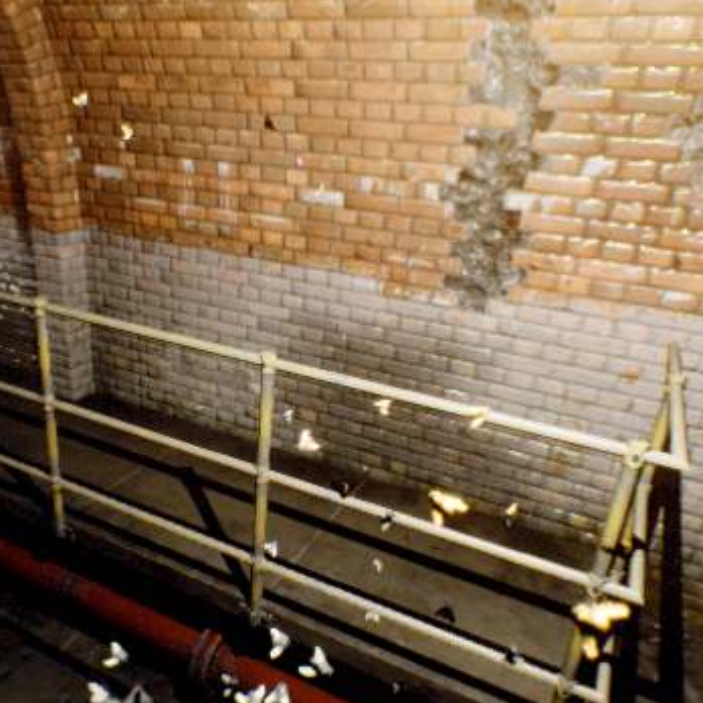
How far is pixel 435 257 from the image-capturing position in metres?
3.59

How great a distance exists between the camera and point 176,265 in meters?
4.29

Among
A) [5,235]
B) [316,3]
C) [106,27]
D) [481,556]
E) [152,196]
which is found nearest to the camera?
[316,3]

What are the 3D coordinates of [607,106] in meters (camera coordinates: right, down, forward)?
(1.09, -1.06, 3.03)

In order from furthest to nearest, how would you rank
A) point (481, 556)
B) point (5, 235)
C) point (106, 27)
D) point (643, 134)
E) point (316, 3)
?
1. point (5, 235)
2. point (106, 27)
3. point (481, 556)
4. point (316, 3)
5. point (643, 134)

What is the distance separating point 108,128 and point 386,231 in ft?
6.55

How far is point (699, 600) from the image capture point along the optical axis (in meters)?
3.57

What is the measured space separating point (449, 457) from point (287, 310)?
133 cm

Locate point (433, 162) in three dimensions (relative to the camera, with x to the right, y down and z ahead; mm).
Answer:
(396, -953, 3420)

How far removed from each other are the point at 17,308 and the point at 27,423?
1.18m

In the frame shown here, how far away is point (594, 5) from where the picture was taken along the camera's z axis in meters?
2.83

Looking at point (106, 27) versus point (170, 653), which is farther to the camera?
point (106, 27)

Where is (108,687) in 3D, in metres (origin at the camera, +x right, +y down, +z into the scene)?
(-1.39, 1.91, 3.43)

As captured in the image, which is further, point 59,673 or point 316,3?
point 59,673

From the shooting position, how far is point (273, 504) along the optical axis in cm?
376

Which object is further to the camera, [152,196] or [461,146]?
[152,196]

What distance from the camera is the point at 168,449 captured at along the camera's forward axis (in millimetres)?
4228

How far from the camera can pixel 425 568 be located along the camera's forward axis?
3.35m

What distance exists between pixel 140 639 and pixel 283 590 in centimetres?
100

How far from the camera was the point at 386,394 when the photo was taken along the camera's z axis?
92.4 inches

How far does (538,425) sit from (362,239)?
1850mm

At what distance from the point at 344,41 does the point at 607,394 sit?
2.21 m

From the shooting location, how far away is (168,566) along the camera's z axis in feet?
10.2
